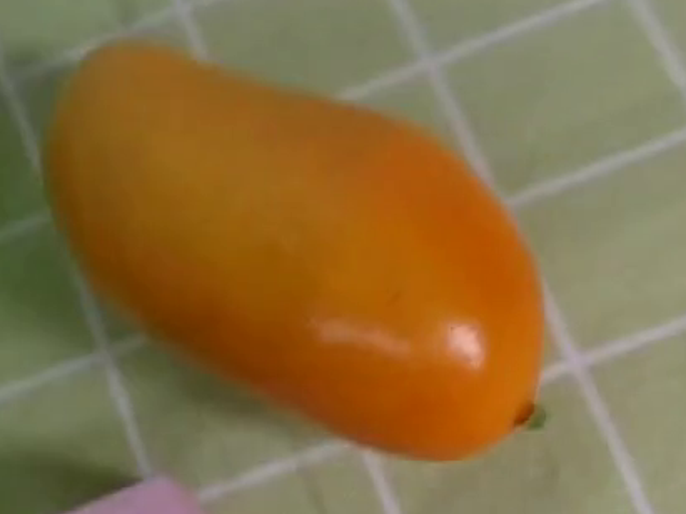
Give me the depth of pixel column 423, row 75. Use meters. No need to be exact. 0.37
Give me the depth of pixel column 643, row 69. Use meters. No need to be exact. 0.36
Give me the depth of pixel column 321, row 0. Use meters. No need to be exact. 0.38
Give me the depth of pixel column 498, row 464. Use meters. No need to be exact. 0.33
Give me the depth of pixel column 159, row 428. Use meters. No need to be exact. 0.34
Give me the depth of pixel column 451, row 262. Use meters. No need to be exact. 0.29
